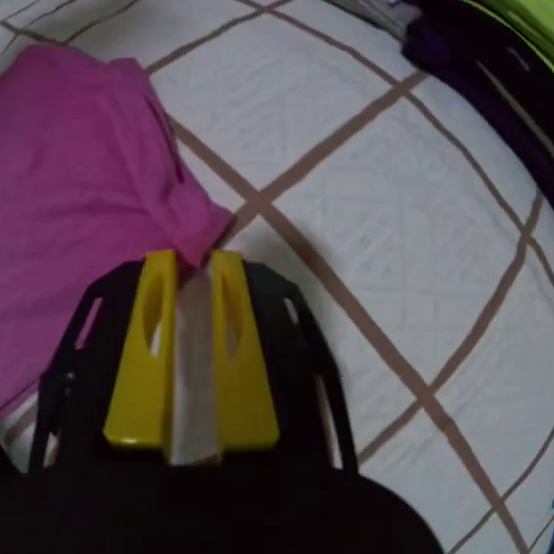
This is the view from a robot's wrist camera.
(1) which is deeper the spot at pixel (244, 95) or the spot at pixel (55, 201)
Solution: the spot at pixel (244, 95)
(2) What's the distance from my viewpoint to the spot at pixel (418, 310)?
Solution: roughly 248 mm
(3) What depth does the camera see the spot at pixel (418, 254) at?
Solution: roughly 257 mm
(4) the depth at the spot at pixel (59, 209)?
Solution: roughly 216 mm
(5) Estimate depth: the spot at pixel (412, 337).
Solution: roughly 243 mm
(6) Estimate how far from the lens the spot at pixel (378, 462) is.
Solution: roughly 223 mm
